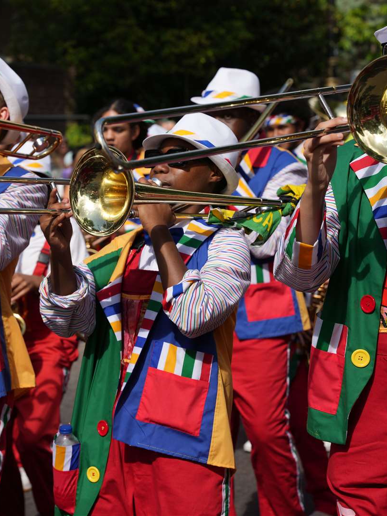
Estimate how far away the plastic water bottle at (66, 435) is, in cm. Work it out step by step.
Opposite edges: (53, 442), (79, 442)
Physical span ≈ 8.7 cm
Apparent span = 79 - 53 = 26 px
Focal length ≈ 1810 px
Depth = focal length × physical span / apparent span = 1810 × 8.7 / 26 = 605.7 cm
